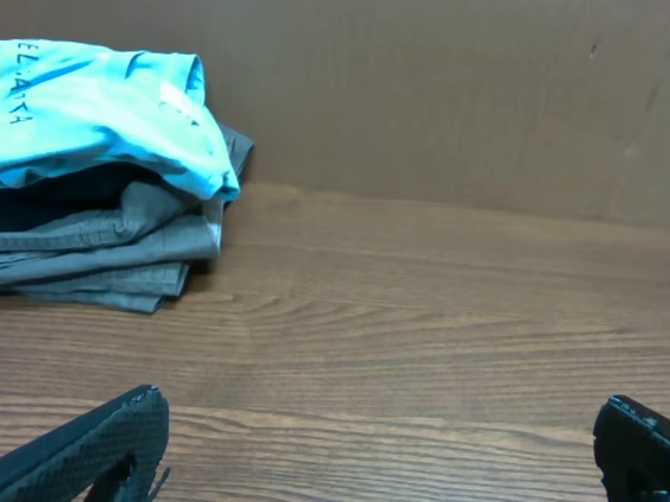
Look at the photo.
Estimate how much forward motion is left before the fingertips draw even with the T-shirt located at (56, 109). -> Approx. 27.3 centimetres
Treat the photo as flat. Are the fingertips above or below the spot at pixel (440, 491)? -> Above
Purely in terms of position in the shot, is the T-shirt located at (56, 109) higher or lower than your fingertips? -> Higher
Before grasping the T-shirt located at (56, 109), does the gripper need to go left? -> Yes
